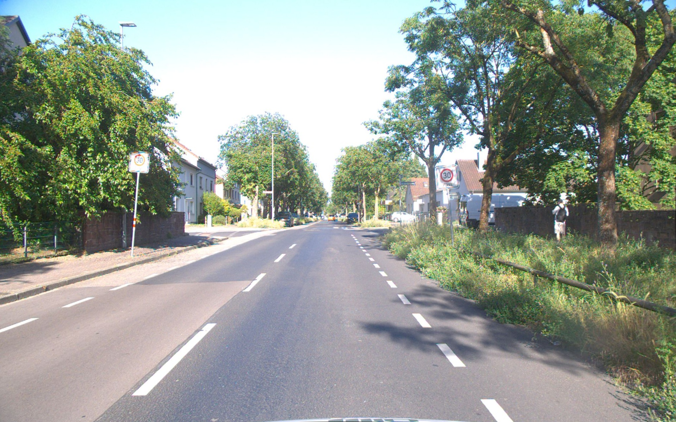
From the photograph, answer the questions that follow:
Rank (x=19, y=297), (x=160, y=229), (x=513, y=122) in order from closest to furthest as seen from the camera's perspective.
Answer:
(x=19, y=297), (x=513, y=122), (x=160, y=229)

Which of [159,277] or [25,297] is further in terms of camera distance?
[159,277]

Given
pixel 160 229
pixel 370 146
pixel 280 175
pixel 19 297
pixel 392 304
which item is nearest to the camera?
pixel 392 304

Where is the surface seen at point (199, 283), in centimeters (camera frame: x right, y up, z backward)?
(-314, -158, -1239)

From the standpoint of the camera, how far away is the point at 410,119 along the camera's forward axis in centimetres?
2858

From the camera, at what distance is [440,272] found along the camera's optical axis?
13.3 meters

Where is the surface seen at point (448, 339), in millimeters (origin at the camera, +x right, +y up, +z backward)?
(1294, -1553, -7006)

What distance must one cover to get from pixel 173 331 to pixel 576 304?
518cm

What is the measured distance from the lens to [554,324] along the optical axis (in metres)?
6.54

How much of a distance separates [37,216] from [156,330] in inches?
548

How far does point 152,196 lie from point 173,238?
8524 mm

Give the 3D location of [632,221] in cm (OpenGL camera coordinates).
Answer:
(945, -44, -1856)

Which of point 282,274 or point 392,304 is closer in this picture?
point 392,304

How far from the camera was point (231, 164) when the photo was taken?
5418 centimetres

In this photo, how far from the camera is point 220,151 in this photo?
2495 inches

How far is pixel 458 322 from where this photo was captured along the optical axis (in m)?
7.95

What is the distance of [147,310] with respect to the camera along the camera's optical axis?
899 centimetres

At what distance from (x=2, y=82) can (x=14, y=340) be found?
16.6 metres

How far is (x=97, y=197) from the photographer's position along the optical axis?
20184 millimetres

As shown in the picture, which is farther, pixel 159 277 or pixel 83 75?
pixel 83 75

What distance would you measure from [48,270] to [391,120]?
63.6 feet

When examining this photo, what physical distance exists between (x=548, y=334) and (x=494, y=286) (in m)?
3.21

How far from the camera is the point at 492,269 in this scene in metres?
10.8
